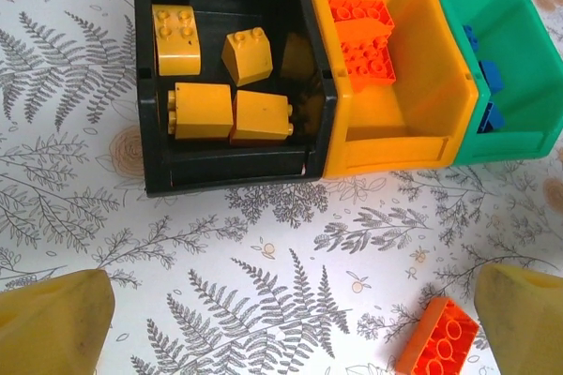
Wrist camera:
The side of the image the green bin at [532, 67] must move toward to reach the yellow-orange bin at [424, 67] is the left.
Since the green bin at [532, 67] won't move, the black bin at [218, 180] must go to the right in the image to meet it.
Pushing the green bin at [532, 67] to the black bin at [218, 180] moves it, in depth from the camera, closer
Considering only the image's vertical axis, the way the green bin at [532, 67] lies from the black bin at [218, 180] is up.
The way the black bin at [218, 180] must go, vertically in the frame, to land at the yellow-orange bin at [424, 67] is up.
